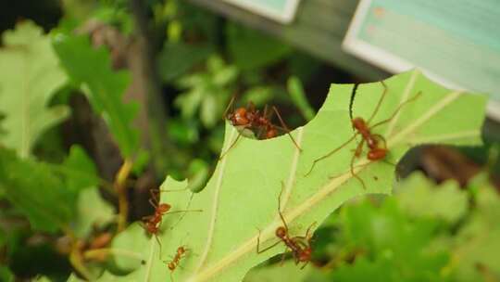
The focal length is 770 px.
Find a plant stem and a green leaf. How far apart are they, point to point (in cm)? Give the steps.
Plant stem: pixel (122, 193), depth ≈ 16.3 cm
Green leaf: pixel (100, 86), depth ≈ 14.5 cm
Offset across the image ≈ 2.1 cm
Depth offset = 16.3 − 14.5 = 1.8 cm
Total distance = √(offset across the image² + depth offset²) = √(2.1² + 1.8²) = 2.8 cm
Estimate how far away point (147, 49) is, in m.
0.206
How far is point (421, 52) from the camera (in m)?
0.145
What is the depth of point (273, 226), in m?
0.100
